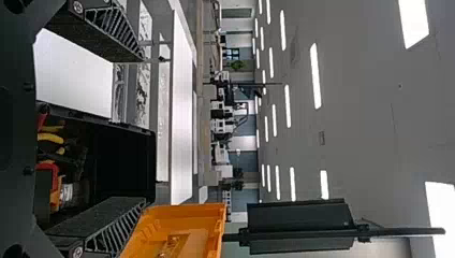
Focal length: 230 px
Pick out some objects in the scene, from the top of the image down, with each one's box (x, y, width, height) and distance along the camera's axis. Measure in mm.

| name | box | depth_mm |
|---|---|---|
| green plant | [230, 60, 16, 11] | 9577 |
| red-handled tool | [38, 104, 11, 28] | 246 |
| yellow-handled tool | [38, 133, 26, 11] | 431 |
| orange plastic bin | [120, 203, 106, 55] | 446 |

